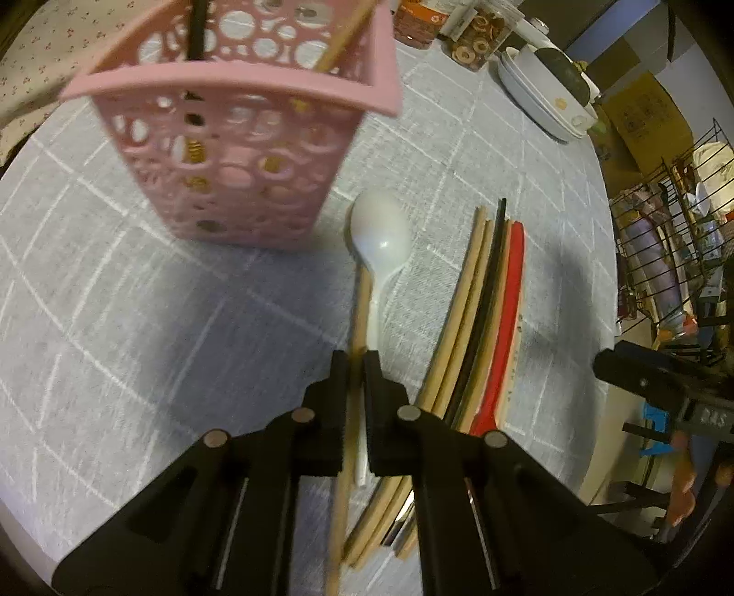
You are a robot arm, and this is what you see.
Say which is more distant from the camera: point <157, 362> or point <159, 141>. point <157, 362>
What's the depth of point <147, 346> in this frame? 101mm
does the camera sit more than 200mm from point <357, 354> no
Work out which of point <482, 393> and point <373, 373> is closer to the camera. point <373, 373>
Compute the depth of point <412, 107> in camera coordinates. 192mm
